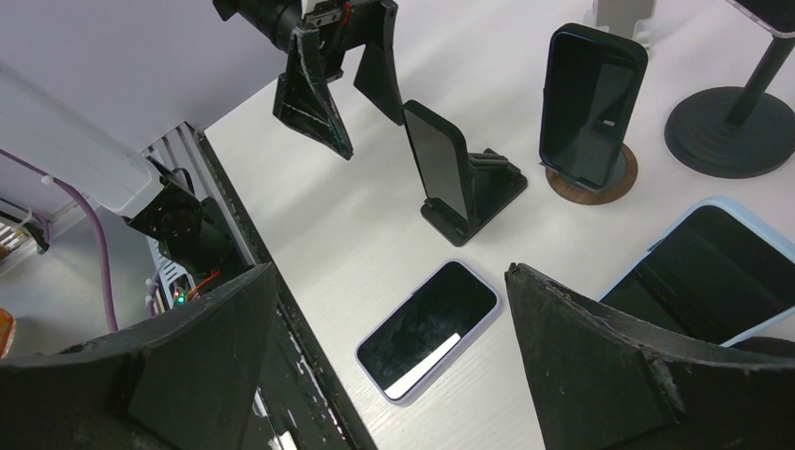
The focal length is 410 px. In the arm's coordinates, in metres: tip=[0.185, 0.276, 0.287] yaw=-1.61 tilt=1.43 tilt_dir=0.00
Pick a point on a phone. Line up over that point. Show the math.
Phone: at (448, 311)
Spot straight below the gripper: (477, 390)
Gap right in the image: about -0.020 m
Gap up in the image: about 0.074 m
Image right, in the arm's axes = (cos(yaw), sin(yaw)) = (cos(-1.61), sin(-1.61)) = (-0.039, -0.999)
Image up, in the arm's axes = (-sin(yaw), cos(yaw)) = (0.999, -0.039)
Move = gap right * image right + gap up * image up = -0.020 * (-0.039, -0.999) + 0.074 * (0.999, -0.039) = (0.075, 0.017) m
New position = tip + move = (0.185, 0.276) + (0.075, 0.017) = (0.260, 0.293) m
Distance to move = sqrt(0.075^2 + 0.017^2) = 0.077 m
Already lined up (within 0.02 m)? 0.077 >= 0.02, so no
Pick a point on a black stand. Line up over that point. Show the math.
Black stand: at (729, 127)
Spot straight below the gripper: (477, 390)
Gap right in the image: about 0.283 m
Gap up in the image: about 0.235 m
Image right, in the arm's axes = (cos(yaw), sin(yaw)) = (cos(-1.61), sin(-1.61)) = (-0.039, -0.999)
Image up, in the arm's axes = (-sin(yaw), cos(yaw)) = (0.999, -0.039)
Move = gap right * image right + gap up * image up = 0.283 * (-0.039, -0.999) + 0.235 * (0.999, -0.039) = (0.224, -0.292) m
New position = tip + move = (0.185, 0.276) + (0.224, -0.292) = (0.409, -0.016) m
Distance to move = sqrt(0.224^2 + (-0.292)^2) = 0.368 m
Already lined up (within 0.02 m)? 0.368 >= 0.02, so no
